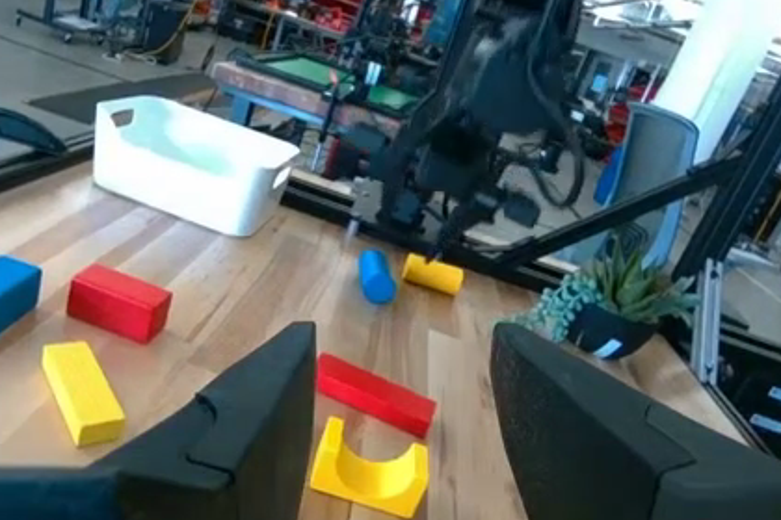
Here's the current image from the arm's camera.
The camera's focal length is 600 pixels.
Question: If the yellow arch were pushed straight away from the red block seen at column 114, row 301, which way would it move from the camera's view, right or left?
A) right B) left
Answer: A) right

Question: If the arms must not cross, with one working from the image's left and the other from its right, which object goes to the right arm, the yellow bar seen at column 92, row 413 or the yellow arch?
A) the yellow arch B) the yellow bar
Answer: A) the yellow arch

